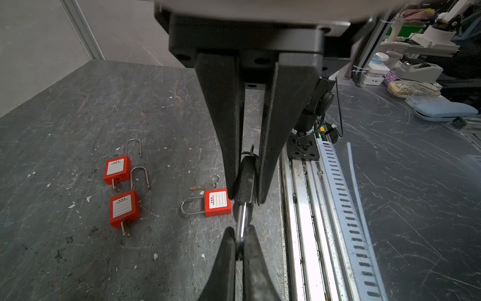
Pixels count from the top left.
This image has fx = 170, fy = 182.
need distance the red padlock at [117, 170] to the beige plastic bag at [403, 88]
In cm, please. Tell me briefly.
I get 84.5 cm.

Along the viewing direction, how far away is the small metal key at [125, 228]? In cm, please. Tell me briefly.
Close to 27.7 cm.

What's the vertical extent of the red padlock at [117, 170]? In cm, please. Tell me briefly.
I'd say 2.1 cm.

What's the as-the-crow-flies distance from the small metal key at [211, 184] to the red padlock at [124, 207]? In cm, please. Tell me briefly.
roughly 14.7 cm

